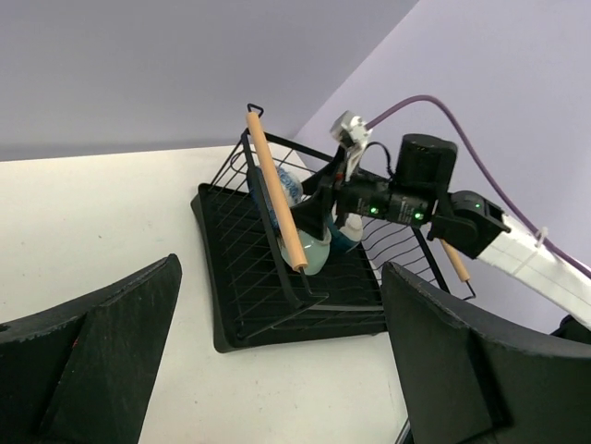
Input: Find the real distance, not the image one, between the surface at (218, 199) and the surface at (448, 215). Give it in centimeters. No need to be exact. Digits only.
Output: 39
Input: The surface at (293, 364) is how far from the camera, in centimeters? No need to be exact. Digits only.
Output: 61
Input: Identify whichever of the surface at (218, 199) and the surface at (399, 169) lies farther from the camera.
Output: surface at (218, 199)
Input: Next, the distance between the surface at (293, 364) and the surface at (186, 415). Give it in centimeters. No need to be exact. Digits only.
Output: 20
Input: please estimate depth for the surface at (186, 415)
Give it in centimeters. No need to be exact. Digits only.
Output: 46
Input: What's the z-distance of the surface at (448, 215) from the camera, in centimeters? No need to be exact. Digits only.
Output: 45
